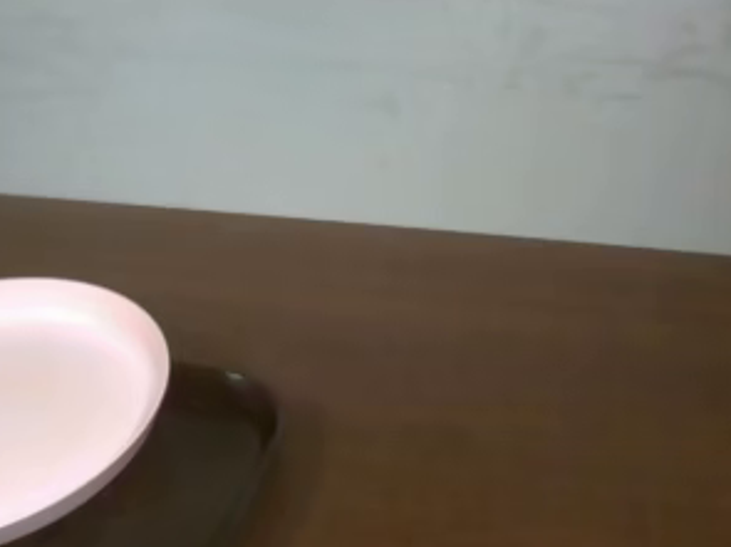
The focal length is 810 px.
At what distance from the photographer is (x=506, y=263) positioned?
58.3 cm

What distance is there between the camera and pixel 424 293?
1.770 feet

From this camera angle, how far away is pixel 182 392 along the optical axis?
1.385 ft

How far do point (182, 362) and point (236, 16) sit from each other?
0.918 feet

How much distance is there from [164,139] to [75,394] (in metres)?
0.288

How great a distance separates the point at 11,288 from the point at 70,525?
0.542 ft

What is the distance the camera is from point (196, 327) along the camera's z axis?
490mm

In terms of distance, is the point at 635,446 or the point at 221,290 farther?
the point at 221,290

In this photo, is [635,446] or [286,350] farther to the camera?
[286,350]

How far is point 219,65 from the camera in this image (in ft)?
1.986

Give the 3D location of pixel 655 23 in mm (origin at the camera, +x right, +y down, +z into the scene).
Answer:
(194, -167, 543)

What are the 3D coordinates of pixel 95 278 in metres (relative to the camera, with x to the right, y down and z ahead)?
(-0.184, 0.004, 0.545)

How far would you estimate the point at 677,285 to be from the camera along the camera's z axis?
21.89 inches

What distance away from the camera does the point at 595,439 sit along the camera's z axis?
0.403m

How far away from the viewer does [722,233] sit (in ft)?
1.968

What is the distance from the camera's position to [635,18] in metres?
0.543

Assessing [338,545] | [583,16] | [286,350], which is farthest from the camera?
[583,16]

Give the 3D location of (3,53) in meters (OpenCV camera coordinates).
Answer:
(-0.284, -0.173, 0.629)

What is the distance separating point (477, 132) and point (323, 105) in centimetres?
11.6

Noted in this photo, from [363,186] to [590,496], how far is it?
33.1cm

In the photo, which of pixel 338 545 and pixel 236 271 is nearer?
pixel 338 545

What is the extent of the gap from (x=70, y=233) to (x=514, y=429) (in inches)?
14.86

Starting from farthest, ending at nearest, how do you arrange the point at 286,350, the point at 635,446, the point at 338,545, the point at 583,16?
1. the point at 583,16
2. the point at 286,350
3. the point at 635,446
4. the point at 338,545
